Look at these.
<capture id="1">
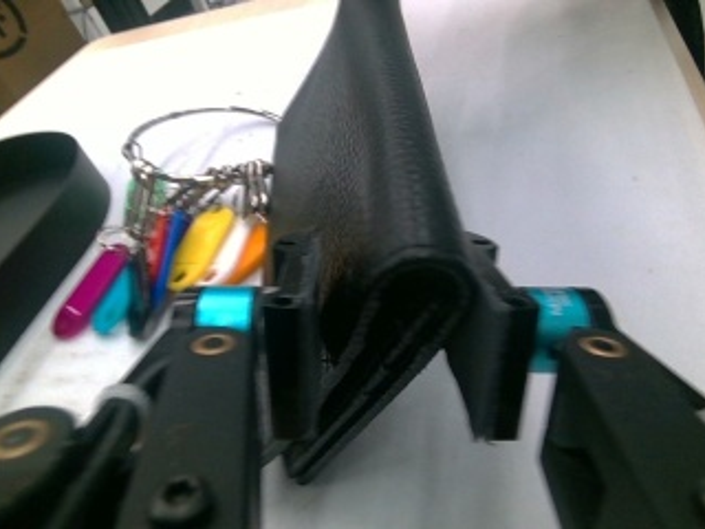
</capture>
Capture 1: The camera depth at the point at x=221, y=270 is 196 millimeters.
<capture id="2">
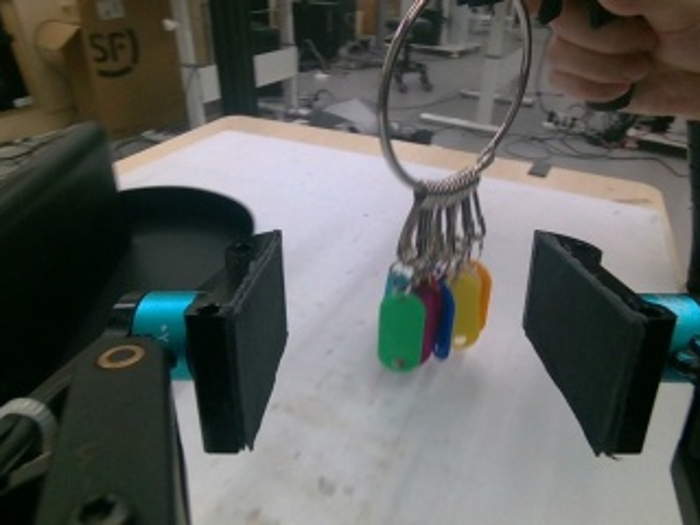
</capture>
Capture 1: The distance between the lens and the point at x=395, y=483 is 130 millimeters.
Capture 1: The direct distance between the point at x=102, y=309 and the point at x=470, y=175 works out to 167 millimeters.
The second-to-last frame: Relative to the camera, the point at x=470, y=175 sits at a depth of 205 millimeters.
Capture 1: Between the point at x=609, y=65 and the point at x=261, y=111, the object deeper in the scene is the point at x=261, y=111.
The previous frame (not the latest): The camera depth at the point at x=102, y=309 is 201 millimeters.
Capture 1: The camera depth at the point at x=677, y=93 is 207 millimeters.
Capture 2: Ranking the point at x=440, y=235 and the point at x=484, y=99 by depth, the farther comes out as the point at x=484, y=99.
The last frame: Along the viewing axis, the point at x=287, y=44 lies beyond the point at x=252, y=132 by 1915 millimeters.
